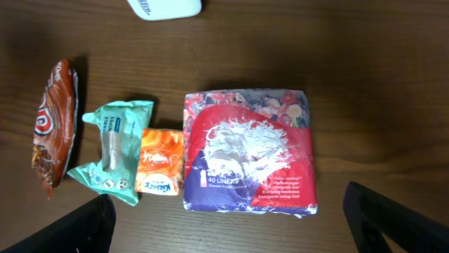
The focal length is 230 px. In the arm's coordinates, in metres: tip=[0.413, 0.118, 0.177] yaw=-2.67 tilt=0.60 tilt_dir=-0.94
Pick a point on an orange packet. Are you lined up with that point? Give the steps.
Orange packet: pixel (159, 168)
Where the gripper would land if lowered vertically: (236, 184)
Offset right in the image ≈ -0.086 m
Offset up in the image ≈ 0.014 m
Image right, in the arm's axes = (cos(yaw), sin(yaw)) = (cos(-2.67), sin(-2.67)) = (-0.891, -0.454)
Image up, in the arm's axes = (-sin(yaw), cos(yaw)) = (0.454, -0.891)
Move = offset right × image right + offset up × image up = -0.086 × (-0.891, -0.454) + 0.014 × (0.454, -0.891) = (0.083, 0.027) m
Target = tip + move = (0.413, 0.118) + (0.083, 0.027) = (0.496, 0.145) m
Distance to move = √(0.083² + 0.027²) = 0.087 m
Lined up (within 0.02 m)? 0.087 ≥ 0.02, so no
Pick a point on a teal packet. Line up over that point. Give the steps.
Teal packet: pixel (121, 118)
Where the gripper would land if lowered vertically: (236, 184)
Offset right in the image ≈ -0.134 m
Offset up in the image ≈ 0.069 m
Image right, in the arm's axes = (cos(yaw), sin(yaw)) = (cos(-2.67), sin(-2.67)) = (-0.891, -0.454)
Image up, in the arm's axes = (-sin(yaw), cos(yaw)) = (0.454, -0.891)
Move = offset right × image right + offset up × image up = -0.134 × (-0.891, -0.454) + 0.069 × (0.454, -0.891) = (0.151, -0.001) m
Target = tip + move = (0.413, 0.118) + (0.151, -0.001) = (0.564, 0.117) m
Distance to move = √(0.151² + (-0.001)²) = 0.151 m
Lined up to begin with (within 0.02 m)? 0.151 ≥ 0.02, so no
